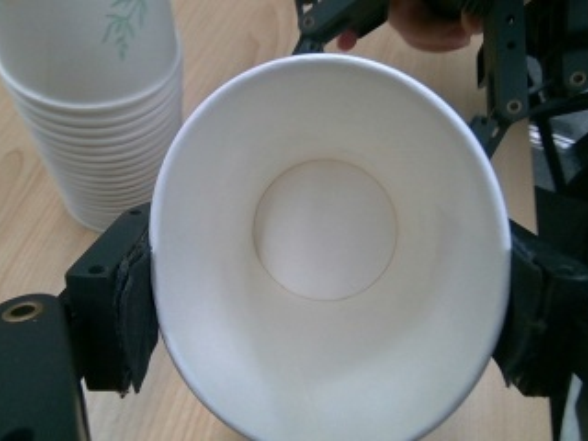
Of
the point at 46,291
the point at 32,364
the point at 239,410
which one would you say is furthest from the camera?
the point at 46,291

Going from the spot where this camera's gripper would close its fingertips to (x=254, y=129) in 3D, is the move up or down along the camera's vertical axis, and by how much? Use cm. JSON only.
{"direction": "up", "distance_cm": 2.9}

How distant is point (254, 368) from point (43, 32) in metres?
0.12

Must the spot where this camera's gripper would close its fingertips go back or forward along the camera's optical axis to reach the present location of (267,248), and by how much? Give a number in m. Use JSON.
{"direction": "forward", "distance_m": 0.021}

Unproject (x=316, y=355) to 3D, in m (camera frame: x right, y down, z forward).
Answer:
(0.006, 0.034, 0.099)

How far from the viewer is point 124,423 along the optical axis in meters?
0.18

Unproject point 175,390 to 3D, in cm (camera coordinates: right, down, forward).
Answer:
(-5.9, 8.4, 19.3)

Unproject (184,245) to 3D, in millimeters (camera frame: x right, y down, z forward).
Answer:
(-25, 6, 89)

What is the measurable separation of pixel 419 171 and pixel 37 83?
13.3cm

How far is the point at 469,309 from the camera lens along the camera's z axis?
0.285 ft

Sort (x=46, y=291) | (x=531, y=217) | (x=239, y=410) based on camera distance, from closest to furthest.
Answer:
1. (x=239, y=410)
2. (x=46, y=291)
3. (x=531, y=217)

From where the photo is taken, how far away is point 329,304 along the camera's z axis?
130 millimetres

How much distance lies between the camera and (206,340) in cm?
8.7

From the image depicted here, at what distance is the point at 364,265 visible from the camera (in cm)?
13.1

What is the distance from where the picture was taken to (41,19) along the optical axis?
0.12 m

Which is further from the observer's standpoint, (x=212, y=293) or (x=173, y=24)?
(x=173, y=24)

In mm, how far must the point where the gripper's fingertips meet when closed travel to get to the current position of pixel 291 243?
20

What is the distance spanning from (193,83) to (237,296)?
0.770ft

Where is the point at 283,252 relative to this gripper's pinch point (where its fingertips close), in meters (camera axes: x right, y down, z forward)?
(-0.005, 0.003, 0.020)

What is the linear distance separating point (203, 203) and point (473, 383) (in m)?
0.07

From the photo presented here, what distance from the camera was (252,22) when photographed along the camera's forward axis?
34.8cm

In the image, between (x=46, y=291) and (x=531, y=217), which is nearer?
(x=46, y=291)

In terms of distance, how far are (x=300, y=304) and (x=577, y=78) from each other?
136mm

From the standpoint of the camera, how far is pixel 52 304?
0.214ft

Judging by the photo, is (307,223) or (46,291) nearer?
(307,223)

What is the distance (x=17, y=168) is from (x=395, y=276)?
233 mm

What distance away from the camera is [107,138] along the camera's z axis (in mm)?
159
